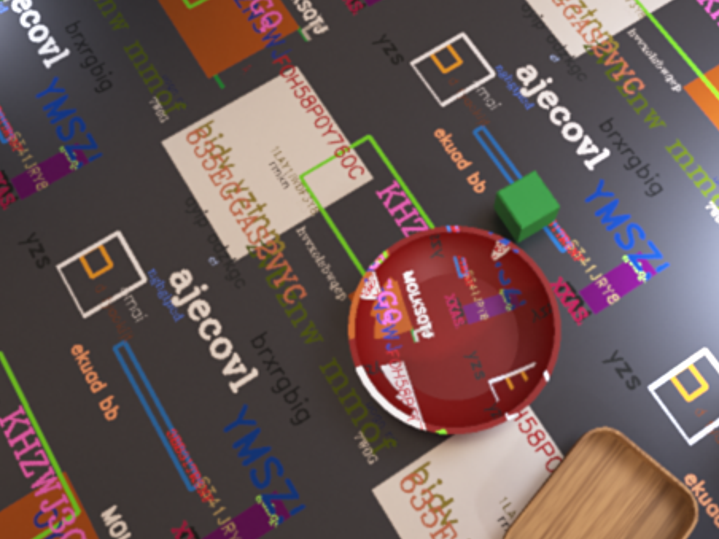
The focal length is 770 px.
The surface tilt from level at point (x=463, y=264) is 42°.
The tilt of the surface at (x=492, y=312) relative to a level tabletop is 0°.
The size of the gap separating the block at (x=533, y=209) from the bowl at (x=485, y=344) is 1.3 centimeters.
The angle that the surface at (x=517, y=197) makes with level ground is 0°.
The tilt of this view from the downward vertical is 18°.
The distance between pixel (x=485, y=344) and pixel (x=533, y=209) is 9.2 centimeters.
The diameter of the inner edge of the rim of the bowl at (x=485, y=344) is 12.1 centimeters.
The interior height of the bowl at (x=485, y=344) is 2.8 centimeters.
